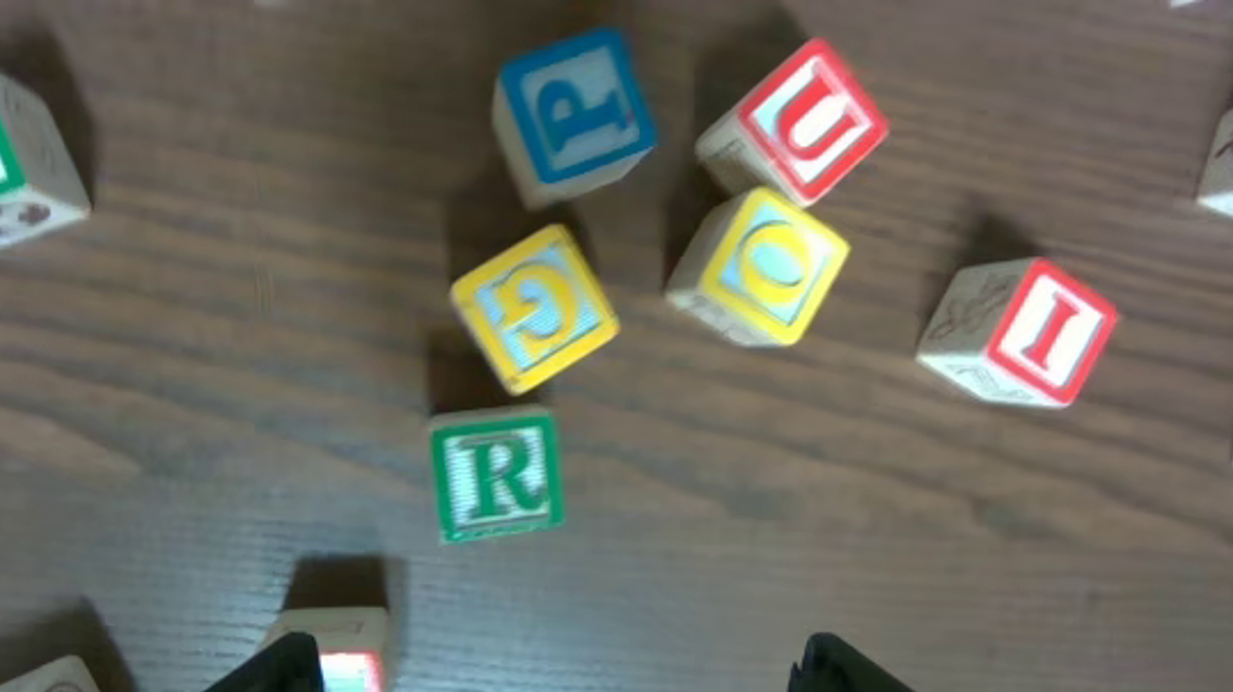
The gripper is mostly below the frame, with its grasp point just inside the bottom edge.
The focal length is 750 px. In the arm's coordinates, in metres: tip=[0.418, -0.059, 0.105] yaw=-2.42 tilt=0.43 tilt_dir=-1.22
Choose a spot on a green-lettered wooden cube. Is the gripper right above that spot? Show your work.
Green-lettered wooden cube: at (493, 447)
Spot straight below the gripper: (490, 534)
Gap right in the picture ~ 0.001 m
Gap up in the picture ~ 0.022 m
Picture right, in the arm's axes = (cos(yaw), sin(yaw)) = (cos(-2.42), sin(-2.42)) = (-0.751, -0.661)
Picture up, in the arm's axes = (-sin(yaw), cos(yaw)) = (0.661, -0.751)
Move = gap right * picture right + gap up * picture up = 0.001 * (-0.751, -0.661) + 0.022 * (0.661, -0.751) = (0.014, -0.017) m
Goal = tip + move = (0.418, -0.059) + (0.014, -0.017) = (0.432, -0.076) m
Length of the move = sqrt(0.014**2 + (-0.017)**2) = 0.022 m
Lined up (within 0.02 m)? 0.022 >= 0.02, so no
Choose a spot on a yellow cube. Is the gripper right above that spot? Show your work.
Yellow cube: at (530, 299)
Spot straight below the gripper: (490, 534)
Gap right in the picture ~ 0.008 m
Gap up in the picture ~ 0.057 m
Picture right, in the arm's axes = (cos(yaw), sin(yaw)) = (cos(-2.42), sin(-2.42)) = (-0.751, -0.661)
Picture up, in the arm's axes = (-sin(yaw), cos(yaw)) = (0.661, -0.751)
Move = gap right * picture right + gap up * picture up = 0.008 * (-0.751, -0.661) + 0.057 * (0.661, -0.751) = (0.032, -0.048) m
Goal = tip + move = (0.418, -0.059) + (0.032, -0.048) = (0.450, -0.107) m
Length of the move = sqrt(0.032**2 + (-0.048)**2) = 0.058 m
Lined up (within 0.02 m)? 0.058 >= 0.02, so no
